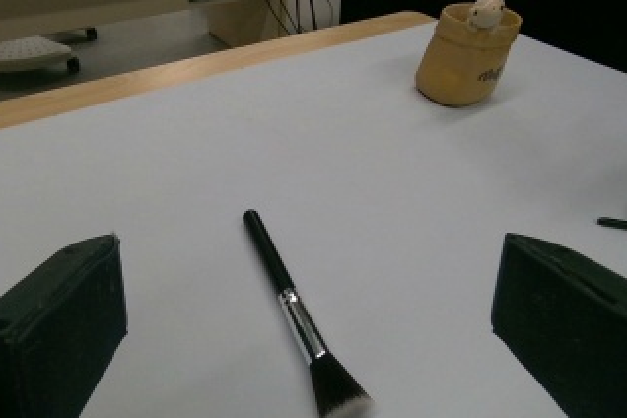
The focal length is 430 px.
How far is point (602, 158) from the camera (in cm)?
37.3
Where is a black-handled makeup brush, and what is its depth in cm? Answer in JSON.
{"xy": [344, 401], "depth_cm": 20.2}
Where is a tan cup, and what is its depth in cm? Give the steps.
Pixel: (466, 56)
Opposite edges: (432, 39), (503, 68)
Apparent size = √((503 − 432)² + (68 − 39)²) = 77 px
Real size ≈ 7.4 cm
Depth = focal length × real size / apparent size = 430 × 7.4 / 77 = 41.3 cm
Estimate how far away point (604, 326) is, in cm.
6.8
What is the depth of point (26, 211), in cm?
30.1
